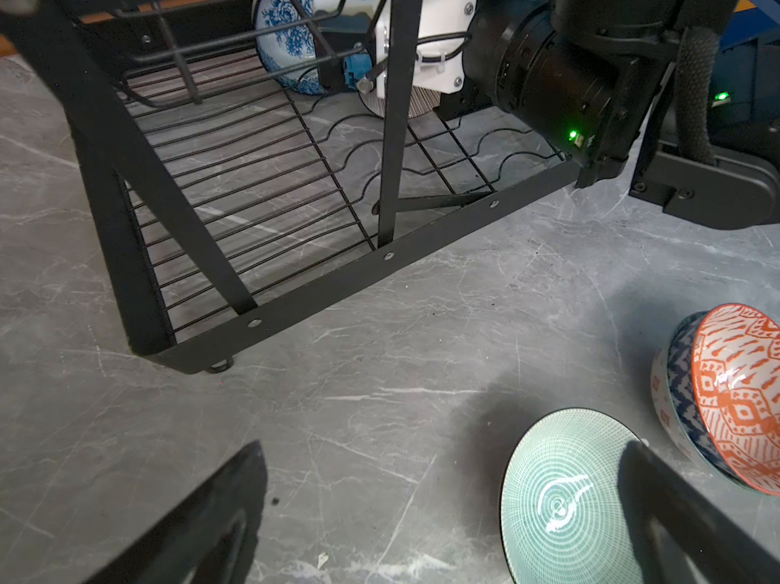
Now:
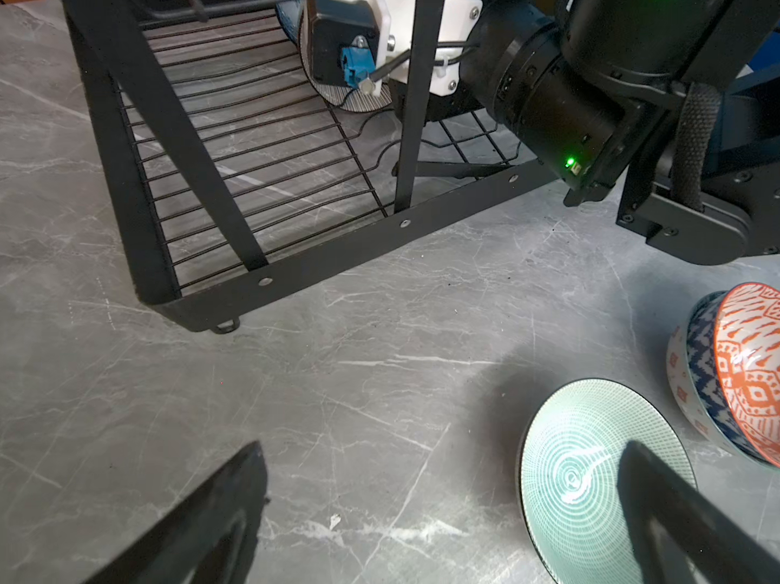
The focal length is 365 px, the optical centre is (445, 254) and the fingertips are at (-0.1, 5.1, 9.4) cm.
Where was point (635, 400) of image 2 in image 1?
[616, 428]
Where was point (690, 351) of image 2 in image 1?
[671, 375]
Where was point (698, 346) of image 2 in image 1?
[678, 370]
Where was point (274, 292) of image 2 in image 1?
[262, 332]
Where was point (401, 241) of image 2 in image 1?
[385, 273]
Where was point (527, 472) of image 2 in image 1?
[511, 504]
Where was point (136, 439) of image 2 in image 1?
[126, 485]
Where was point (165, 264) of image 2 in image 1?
[159, 309]
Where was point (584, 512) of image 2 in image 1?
[570, 541]
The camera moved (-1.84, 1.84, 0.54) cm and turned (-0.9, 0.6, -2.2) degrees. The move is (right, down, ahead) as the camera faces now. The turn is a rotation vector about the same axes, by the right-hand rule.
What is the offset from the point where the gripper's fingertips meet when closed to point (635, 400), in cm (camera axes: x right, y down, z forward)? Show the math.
In image 1: (616, 428)
Lens distortion: small
With the camera's turn undone = (616, 428) rotated by (0.9, -0.6, 2.2) degrees = (604, 426)
Shift in x = 604 − 635 = -31 px
Pixels from centre = 604 − 445 = 159 px
Depth = (focal length × move right − pixels from centre × move ahead) / shift = (365 × (-1.84) − 159 × 0.54) / (-31) = (-671.6 − 85.86) / (-31) = -757.46 / (-31) = 24.4 cm
Right of the camera ≈ 12.7 cm
Down from the camera ≈ 9.2 cm
From the fingertips = (right, down, depth) − fingertips = (12.7, 9.2, 24.4) − (-0.1, 5.1, 9.4) = (12.8, 4.1, 15.0) cm
If I closed now, would that point be between the fingertips? no
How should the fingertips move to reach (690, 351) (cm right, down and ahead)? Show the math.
In image 1: (671, 375)
Lens distortion: small
With the camera's turn undone = (671, 375) rotated by (0.9, -0.6, 2.2) degrees = (660, 376)
Shift in x = 660 − 690 = -30 px
Pixels from centre = 660 − 445 = 215 px
Depth = (focal length × move right − pixels from centre × move ahead) / shift = (365 × (-1.84) − 215 × 0.54) / (-30) = (-671.6 − 116.1) / (-30) = -787.7 / (-30) = 26.3 cm
Right of the camera ≈ 17.8 cm
Down from the camera ≈ 6.6 cm
From the fingertips = (right, down, depth) − fingertips = (17.8, 6.6, 26.3) − (-0.1, 5.1, 9.4) = (17.9, 1.5, 16.9) cm
If I closed now, would that point be between the fingertips? no
